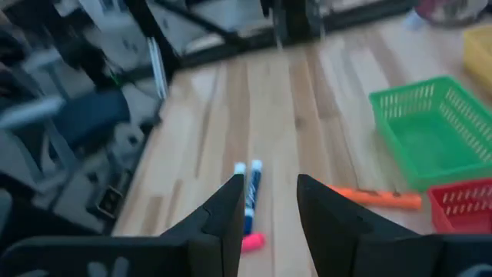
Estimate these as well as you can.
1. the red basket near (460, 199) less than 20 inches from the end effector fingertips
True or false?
true
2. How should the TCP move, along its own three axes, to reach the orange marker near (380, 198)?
6.1 inches right, 4.8 inches down, 6.6 inches forward
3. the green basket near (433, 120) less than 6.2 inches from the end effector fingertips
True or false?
false
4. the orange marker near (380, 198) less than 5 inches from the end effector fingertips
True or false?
false
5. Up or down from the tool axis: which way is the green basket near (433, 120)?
down
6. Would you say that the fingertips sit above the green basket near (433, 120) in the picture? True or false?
false
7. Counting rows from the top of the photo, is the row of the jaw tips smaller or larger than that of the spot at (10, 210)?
smaller
